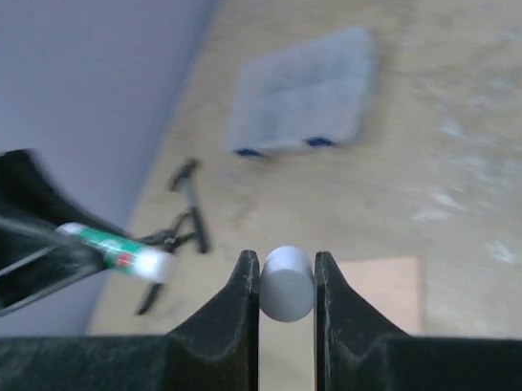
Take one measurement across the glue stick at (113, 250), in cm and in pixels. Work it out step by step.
Real span ≈ 1.8 cm
Edge pixels: (108, 266), (119, 236)
Span in pixels = sqrt((119 - 108)^2 + (266 - 236)^2) = 32 px
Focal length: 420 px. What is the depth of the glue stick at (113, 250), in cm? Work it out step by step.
Distance = focal length * real span / span in pixels = 420 * 1.8 / 32 = 23.6 cm
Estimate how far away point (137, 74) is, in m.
0.744
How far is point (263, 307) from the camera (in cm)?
9.2
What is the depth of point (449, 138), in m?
0.402
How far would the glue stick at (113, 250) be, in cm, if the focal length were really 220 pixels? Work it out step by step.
Distance = focal length * real span / span in pixels = 220 * 1.8 / 32 = 12.4 cm
